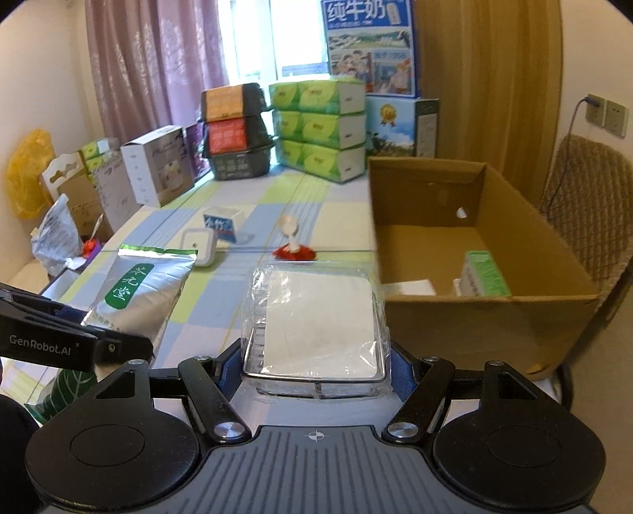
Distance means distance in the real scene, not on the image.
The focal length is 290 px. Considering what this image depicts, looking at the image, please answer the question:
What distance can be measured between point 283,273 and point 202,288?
33.3 cm

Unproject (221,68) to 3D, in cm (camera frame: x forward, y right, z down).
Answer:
(128.9, -51.6, -112.7)

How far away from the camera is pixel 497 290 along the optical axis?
0.26 metres

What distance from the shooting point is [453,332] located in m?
0.21

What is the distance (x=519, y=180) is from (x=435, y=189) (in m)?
0.60

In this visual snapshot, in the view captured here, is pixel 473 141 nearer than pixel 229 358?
No

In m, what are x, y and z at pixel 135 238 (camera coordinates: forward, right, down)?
(0.581, -0.407, -0.079)

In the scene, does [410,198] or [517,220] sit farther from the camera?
[410,198]

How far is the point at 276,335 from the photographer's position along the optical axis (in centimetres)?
12.6

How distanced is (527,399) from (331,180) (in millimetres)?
686

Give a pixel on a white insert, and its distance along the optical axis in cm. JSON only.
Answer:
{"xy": [316, 320], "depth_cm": 13.0}

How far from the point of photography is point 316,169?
714mm

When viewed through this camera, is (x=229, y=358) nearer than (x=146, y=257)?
Yes

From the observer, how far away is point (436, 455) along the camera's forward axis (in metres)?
0.05

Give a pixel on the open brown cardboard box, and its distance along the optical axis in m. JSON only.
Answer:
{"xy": [474, 328], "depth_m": 0.205}

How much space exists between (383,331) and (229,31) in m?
1.84

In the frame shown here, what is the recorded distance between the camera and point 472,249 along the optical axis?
1.483ft

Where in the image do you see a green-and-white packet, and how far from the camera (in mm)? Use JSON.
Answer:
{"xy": [484, 274], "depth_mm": 278}

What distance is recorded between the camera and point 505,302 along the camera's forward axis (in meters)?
0.19

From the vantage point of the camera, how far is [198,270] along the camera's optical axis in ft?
1.54
